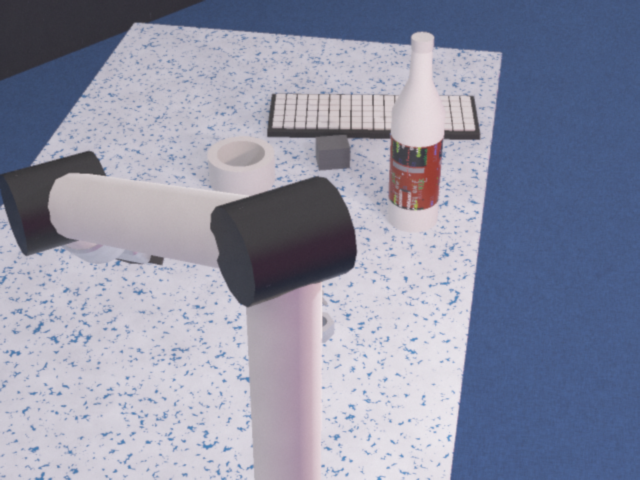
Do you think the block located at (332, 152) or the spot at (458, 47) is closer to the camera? The block located at (332, 152)
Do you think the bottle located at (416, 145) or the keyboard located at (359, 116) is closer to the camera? The bottle
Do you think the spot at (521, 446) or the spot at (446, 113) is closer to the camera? The spot at (446, 113)
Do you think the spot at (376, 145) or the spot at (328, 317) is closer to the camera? The spot at (328, 317)
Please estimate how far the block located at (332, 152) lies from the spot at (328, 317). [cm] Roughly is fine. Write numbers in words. Thirty-nine centimetres
